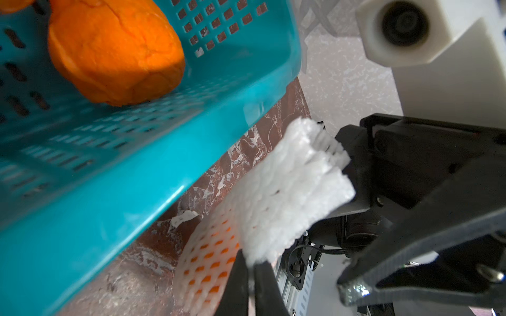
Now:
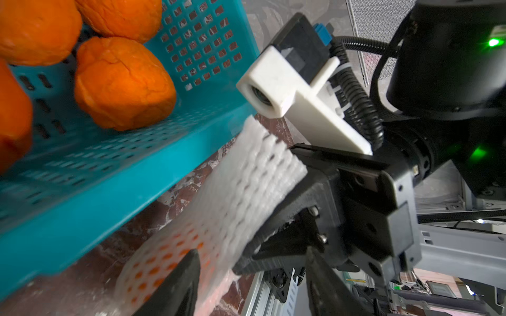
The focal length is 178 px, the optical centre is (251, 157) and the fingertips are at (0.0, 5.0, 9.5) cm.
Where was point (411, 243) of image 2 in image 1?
out of view
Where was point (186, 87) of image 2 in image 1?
[196, 52]
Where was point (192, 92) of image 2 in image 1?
[204, 59]
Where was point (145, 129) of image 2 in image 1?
[147, 105]
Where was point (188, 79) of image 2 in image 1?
[199, 42]
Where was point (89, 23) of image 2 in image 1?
out of view
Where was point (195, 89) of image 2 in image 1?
[208, 55]
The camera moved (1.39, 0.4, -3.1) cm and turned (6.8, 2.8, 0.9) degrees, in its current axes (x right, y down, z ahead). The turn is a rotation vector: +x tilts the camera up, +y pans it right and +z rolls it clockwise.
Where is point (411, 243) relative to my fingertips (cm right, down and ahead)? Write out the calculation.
Match in image 1: out of view, so can't triangulate
Estimated depth ≈ 9.8 cm
Right of the camera ≈ 8.8 cm
Down from the camera ≈ 4.5 cm
From the fingertips = (right, down, depth) − fingertips = (8.8, 4.5, 9.8) − (0.0, 5.0, 9.5) = (8.8, -0.5, 0.3) cm
Between the fingers? no
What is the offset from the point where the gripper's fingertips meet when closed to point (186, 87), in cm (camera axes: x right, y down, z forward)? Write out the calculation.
Match in image 1: (196, 52)
Lens distortion: small
With the camera's turn undone = (196, 52) rotated by (-6.8, -2.8, -0.9) degrees = (188, 78)
Disparity in y = 78 − 87 = -9 px, too small to triangulate
Estimated depth ≈ 21.3 cm
Right of the camera ≈ -7.9 cm
Down from the camera ≈ -7.9 cm
From the fingertips = (right, down, depth) − fingertips = (-7.9, -7.9, 21.3) − (0.0, 5.0, 9.5) = (-7.9, -12.9, 11.8) cm
Between the fingers? no
